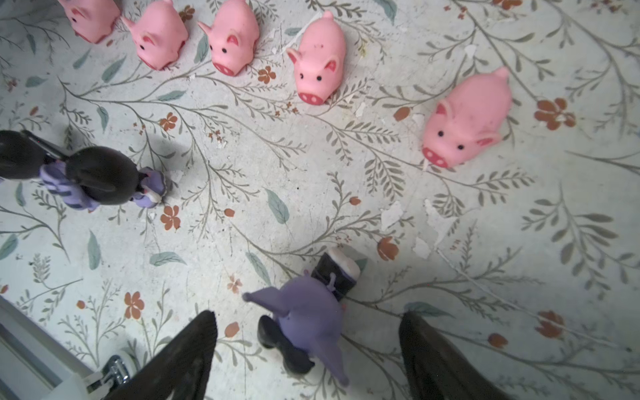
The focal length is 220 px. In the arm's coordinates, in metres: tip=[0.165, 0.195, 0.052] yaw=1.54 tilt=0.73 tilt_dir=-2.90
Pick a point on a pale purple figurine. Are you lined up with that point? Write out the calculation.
Pale purple figurine: at (305, 326)
Going straight down, the gripper lands at: (308, 319)
Offset right in the picture: about -0.002 m
Offset up in the picture: about -0.003 m
Picture right, in the arm's axes = (cos(yaw), sin(yaw)) = (cos(1.54), sin(1.54)) = (0.031, 1.000)
Picture up, in the arm's axes = (-sin(yaw), cos(yaw)) = (-1.000, 0.031)
Move = offset right * picture right + offset up * picture up = -0.002 * (0.031, 1.000) + (-0.003) * (-1.000, 0.031) = (0.003, -0.002) m
Target = tip + move = (0.165, 0.195) + (0.003, -0.002) = (0.168, 0.193) m
Distance to move = sqrt(0.003^2 + (-0.002)^2) = 0.004 m
Lined up (within 0.02 m)? 0.004 < 0.02, so yes
